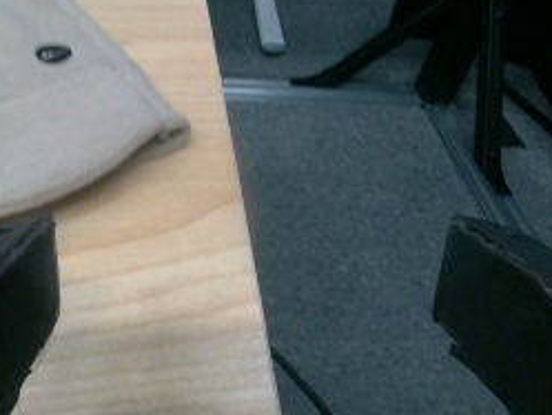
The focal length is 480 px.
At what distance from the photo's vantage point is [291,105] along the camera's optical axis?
126.5cm

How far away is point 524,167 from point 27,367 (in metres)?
1.282

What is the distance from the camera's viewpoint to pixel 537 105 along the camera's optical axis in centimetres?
133.8

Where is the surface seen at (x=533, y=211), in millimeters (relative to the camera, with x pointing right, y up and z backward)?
(527, -11, -1098)

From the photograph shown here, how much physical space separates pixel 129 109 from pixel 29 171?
0.042 m

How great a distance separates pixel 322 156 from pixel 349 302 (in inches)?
15.55

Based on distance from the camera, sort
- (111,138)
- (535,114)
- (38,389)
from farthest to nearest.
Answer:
(535,114)
(111,138)
(38,389)

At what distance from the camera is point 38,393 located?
0.347ft

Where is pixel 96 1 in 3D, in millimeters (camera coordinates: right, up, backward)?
(-95, 110, -246)

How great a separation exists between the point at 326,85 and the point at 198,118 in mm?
1204

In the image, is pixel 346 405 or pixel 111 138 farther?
pixel 346 405

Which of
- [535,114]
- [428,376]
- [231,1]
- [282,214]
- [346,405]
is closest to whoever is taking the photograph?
[346,405]

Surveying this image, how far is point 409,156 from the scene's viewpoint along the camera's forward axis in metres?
1.201

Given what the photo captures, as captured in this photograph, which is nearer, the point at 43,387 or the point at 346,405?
the point at 43,387

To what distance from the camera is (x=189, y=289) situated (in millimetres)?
134

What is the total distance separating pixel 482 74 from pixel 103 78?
1131 millimetres

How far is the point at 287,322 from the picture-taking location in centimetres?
81.7

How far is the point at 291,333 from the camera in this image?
805mm

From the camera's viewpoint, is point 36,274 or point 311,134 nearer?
point 36,274

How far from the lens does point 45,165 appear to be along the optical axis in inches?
5.51

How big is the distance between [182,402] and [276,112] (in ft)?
3.797

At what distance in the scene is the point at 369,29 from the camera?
1666 mm

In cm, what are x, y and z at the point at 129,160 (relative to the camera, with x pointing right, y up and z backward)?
(-5.1, 1.6, -16.3)
